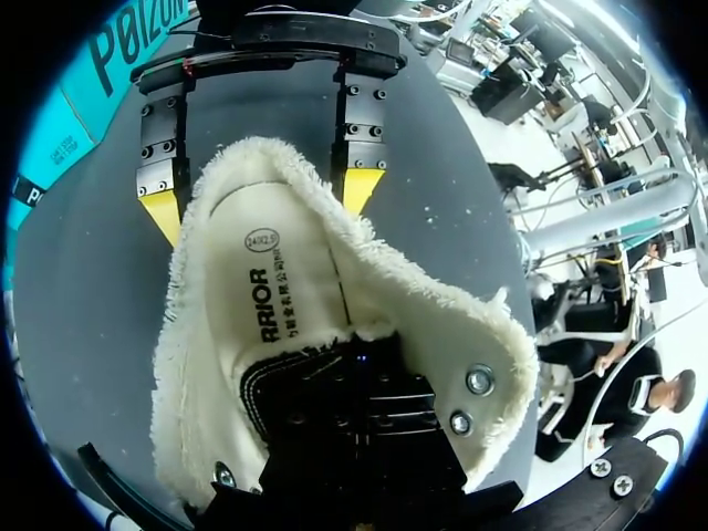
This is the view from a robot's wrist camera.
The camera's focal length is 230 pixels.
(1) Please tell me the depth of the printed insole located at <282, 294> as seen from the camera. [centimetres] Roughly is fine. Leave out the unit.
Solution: 10
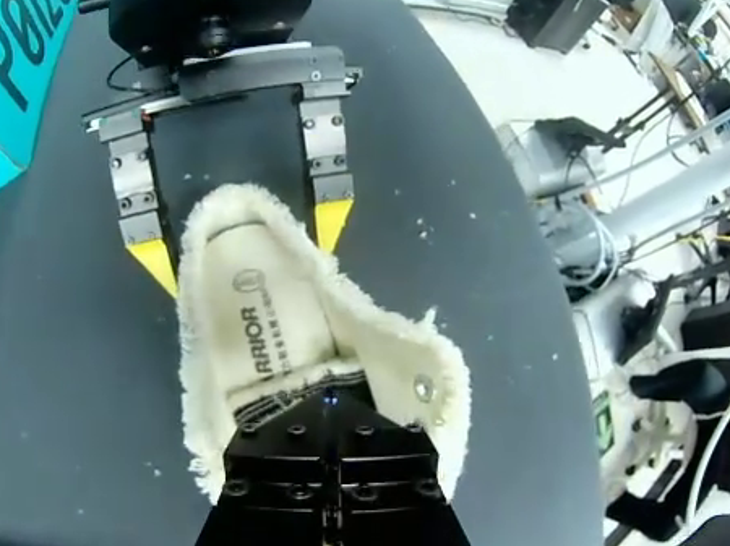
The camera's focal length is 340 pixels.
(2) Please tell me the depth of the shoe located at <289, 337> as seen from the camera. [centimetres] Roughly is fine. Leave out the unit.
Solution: 17
